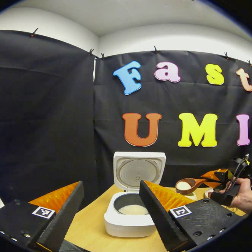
pixel (192, 91) depth - 80.5 centimetres
farther from camera (pixel (29, 175) vs pixel (135, 119)) - Pixel (135, 119)
pixel (151, 148) vs pixel (32, 91) closest - Pixel (32, 91)
